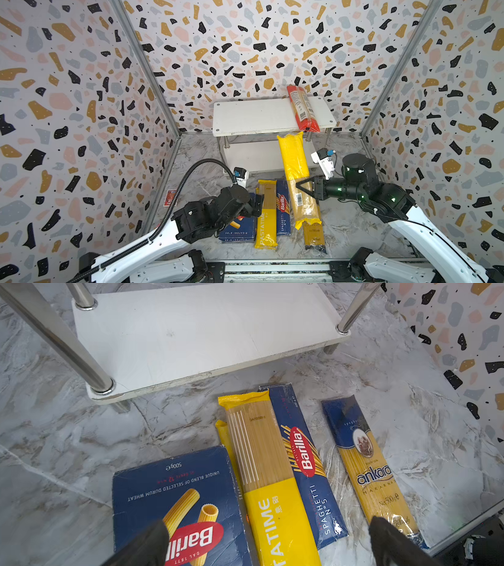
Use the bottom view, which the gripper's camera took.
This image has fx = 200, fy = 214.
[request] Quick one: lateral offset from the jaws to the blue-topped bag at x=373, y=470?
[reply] 18.8 centimetres to the right
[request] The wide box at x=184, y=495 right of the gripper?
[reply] no
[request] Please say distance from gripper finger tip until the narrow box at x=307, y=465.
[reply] 25.2 centimetres
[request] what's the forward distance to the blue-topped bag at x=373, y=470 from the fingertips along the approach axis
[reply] 22.7 centimetres
